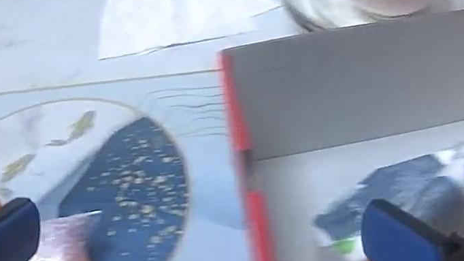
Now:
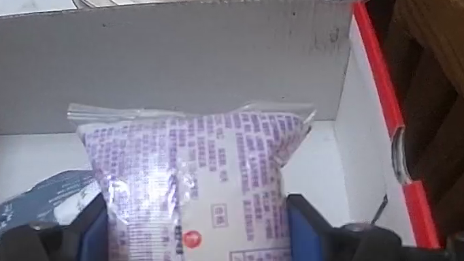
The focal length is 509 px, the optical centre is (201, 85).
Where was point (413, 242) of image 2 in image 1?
out of view
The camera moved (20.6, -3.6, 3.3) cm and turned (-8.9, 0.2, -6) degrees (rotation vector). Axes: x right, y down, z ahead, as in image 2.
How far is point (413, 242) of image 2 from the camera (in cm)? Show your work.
Same point in image 1: out of view, so can't triangulate
Depth by eye ≈ 18.6 cm
